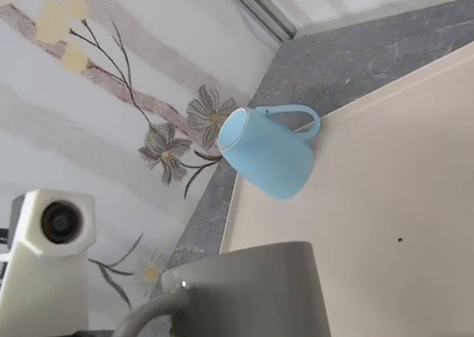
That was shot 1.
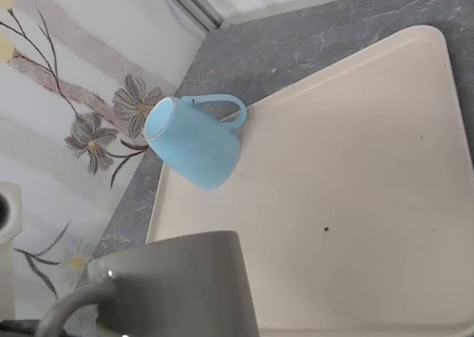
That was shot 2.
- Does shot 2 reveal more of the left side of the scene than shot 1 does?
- No.
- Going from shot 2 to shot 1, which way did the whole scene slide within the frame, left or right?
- Right.
